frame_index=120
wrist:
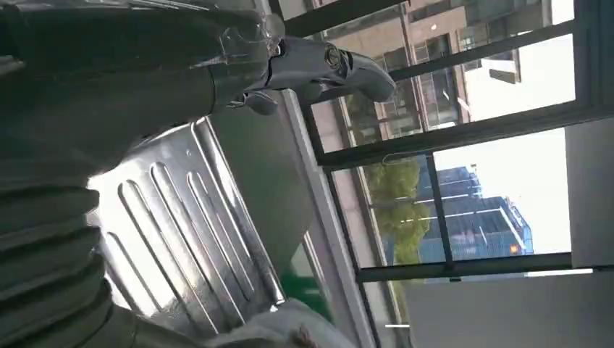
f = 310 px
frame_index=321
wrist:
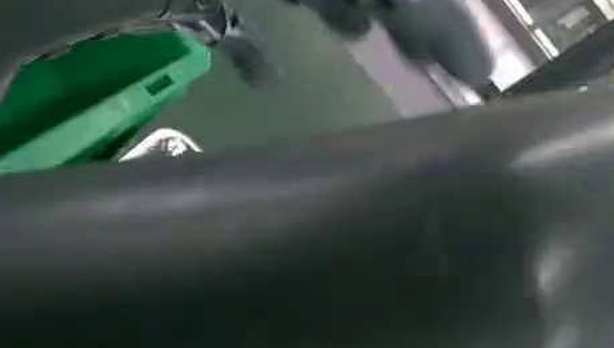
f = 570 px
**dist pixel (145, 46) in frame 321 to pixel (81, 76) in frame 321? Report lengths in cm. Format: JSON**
{"answer_cm": 5.0}

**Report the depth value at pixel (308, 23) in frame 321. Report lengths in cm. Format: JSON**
{"answer_cm": 67.5}

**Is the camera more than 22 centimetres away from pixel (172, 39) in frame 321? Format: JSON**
{"answer": true}

